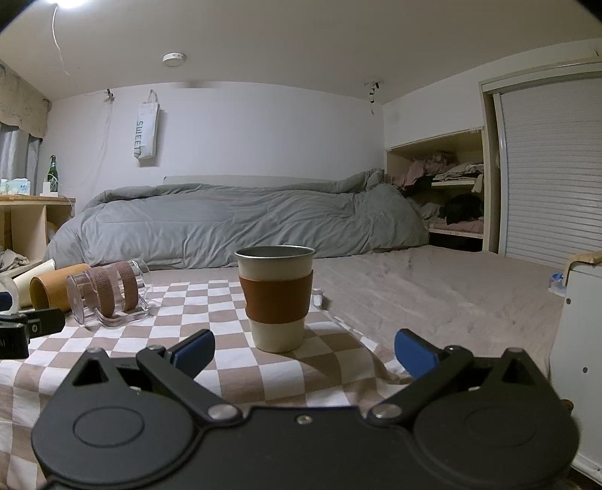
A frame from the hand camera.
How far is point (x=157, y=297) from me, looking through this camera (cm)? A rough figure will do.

about 44cm

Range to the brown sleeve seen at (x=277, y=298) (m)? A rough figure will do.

about 0.26m

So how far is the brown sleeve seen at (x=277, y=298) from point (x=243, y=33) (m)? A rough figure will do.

about 1.23m

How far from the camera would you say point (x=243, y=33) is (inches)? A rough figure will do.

about 35in

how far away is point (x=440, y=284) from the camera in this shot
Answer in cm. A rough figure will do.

about 76cm

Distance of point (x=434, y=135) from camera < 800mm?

no

